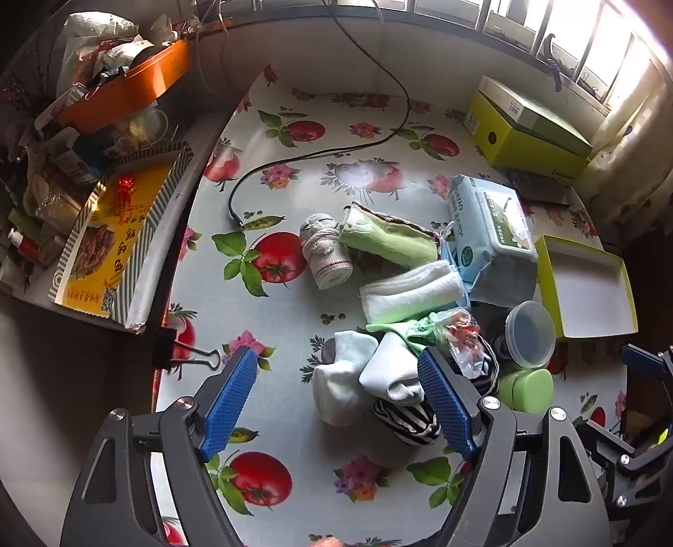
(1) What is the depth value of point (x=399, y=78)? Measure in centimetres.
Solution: 39.8 centimetres
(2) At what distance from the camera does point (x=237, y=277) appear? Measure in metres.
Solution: 0.289 metres
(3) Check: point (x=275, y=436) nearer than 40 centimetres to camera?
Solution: Yes
